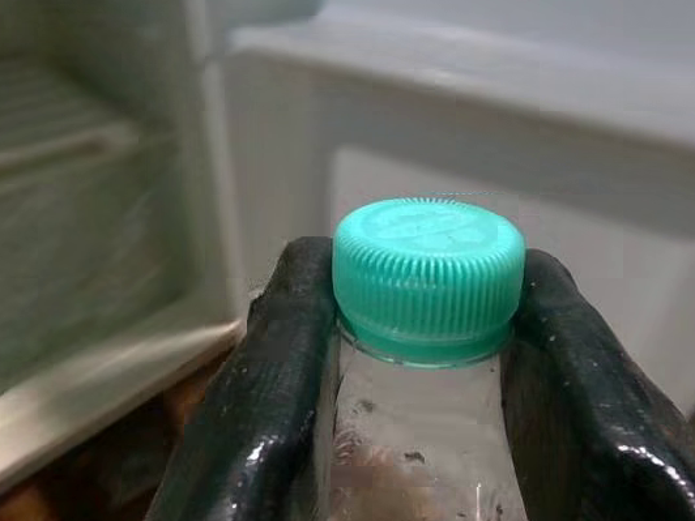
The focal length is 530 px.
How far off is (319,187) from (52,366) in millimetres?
360

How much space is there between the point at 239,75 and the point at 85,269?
1.048 feet

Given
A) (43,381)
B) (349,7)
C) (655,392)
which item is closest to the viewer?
(655,392)

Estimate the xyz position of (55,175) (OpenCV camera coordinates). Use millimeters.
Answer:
(-271, -79, 495)

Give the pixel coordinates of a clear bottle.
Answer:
[418, 465]

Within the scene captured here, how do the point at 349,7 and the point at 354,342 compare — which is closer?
the point at 354,342

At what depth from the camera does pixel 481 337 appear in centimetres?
7.4

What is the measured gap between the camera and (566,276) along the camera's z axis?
8.2cm

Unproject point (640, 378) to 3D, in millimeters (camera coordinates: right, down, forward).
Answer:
(36, 14, 62)

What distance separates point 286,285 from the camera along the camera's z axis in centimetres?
7.9

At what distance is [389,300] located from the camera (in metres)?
0.073

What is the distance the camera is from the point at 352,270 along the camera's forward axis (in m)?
0.076

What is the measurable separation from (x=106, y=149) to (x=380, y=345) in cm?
51.4

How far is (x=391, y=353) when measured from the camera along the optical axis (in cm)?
7.6

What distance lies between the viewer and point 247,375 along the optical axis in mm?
63

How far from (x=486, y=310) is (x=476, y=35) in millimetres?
307

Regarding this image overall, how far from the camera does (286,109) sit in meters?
0.397

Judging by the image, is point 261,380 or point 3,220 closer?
point 261,380
